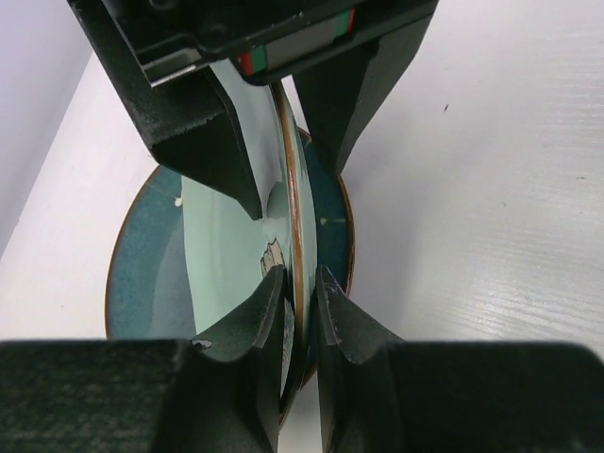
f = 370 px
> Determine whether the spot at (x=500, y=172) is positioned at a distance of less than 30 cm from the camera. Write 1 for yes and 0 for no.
1
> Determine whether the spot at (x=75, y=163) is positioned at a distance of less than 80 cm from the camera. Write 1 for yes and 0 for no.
1
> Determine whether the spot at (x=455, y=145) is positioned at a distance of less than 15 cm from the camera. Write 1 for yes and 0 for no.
0
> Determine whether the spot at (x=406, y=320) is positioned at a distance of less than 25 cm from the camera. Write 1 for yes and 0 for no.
1
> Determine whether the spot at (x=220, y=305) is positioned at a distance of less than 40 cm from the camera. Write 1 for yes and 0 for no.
1
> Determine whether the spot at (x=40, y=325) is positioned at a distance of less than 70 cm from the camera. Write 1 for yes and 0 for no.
1
